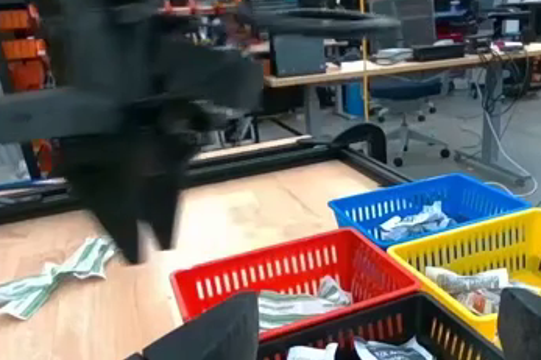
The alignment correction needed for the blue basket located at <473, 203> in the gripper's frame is 133 millimetres right and 101 millimetres down.
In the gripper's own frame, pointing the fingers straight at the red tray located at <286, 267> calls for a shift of 44 millimetres left and 120 millimetres down.
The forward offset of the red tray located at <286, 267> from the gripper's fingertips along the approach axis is 274 millimetres.
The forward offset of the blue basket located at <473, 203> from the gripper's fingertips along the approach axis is 383 millimetres.
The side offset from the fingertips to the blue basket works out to 133 millimetres right.
